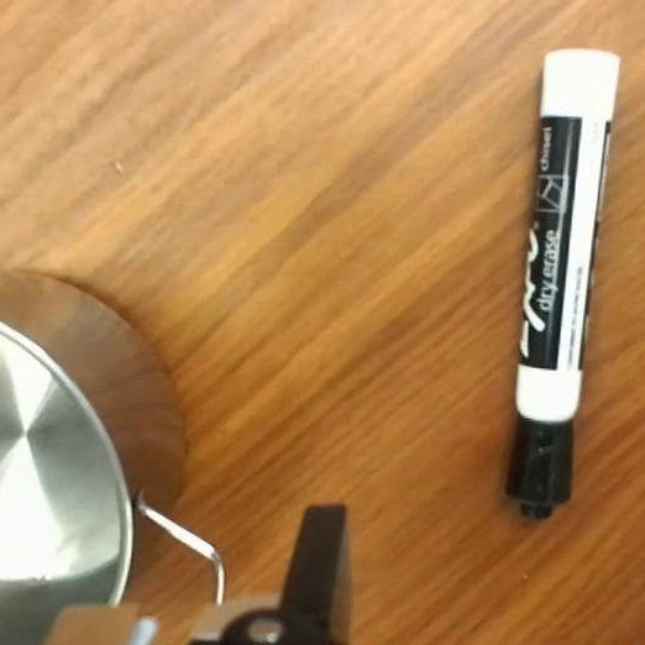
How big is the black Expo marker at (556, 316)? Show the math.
Real span ≈ 12.7 cm
Edges: (538, 517), (582, 50)
Span in the image = √((582 − 538)² + (517 − 50)²) = 469 px
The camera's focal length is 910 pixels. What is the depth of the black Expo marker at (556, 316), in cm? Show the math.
Distance from the camera = focal length × real span ÷ span in the image = 910 × 12.7 ÷ 469 = 24.6 cm
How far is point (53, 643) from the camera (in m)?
0.109
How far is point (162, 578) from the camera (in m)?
0.272
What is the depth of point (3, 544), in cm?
26.1
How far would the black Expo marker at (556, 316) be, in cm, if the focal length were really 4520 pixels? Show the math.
Distance from the camera = focal length × real span ÷ span in the image = 4520 × 12.7 ÷ 469 = 122.4 cm
